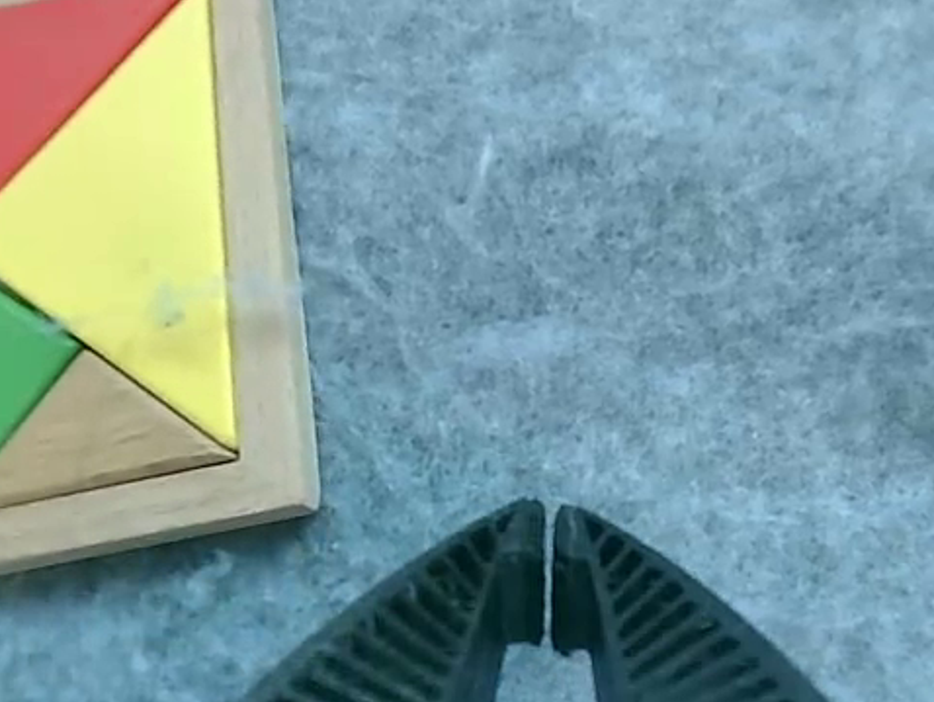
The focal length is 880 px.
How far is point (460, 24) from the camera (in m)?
0.18
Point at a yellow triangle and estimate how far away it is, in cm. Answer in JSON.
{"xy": [104, 233], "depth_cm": 15.8}
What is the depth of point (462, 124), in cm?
16.9
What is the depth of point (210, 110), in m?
0.17
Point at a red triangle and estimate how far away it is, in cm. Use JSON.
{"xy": [32, 61], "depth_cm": 16.9}
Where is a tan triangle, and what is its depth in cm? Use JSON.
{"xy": [96, 433], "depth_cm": 14.7}
